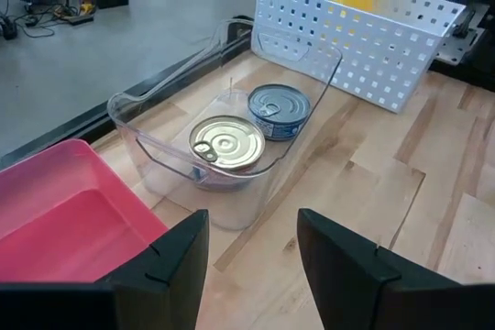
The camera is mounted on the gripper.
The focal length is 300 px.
Width across the tin can located at (x=279, y=105), please. Round it.
Approx. 8 cm

Depth of the tin can located at (x=279, y=105) from the viewer? Round it.
Approx. 40 cm

distance the tuna can located at (x=226, y=138) and the pink tray located at (x=49, y=223)
Round it.
Approx. 21 cm

Looking at this photo, what's the depth of the pink tray? Round it.
Approx. 31 cm

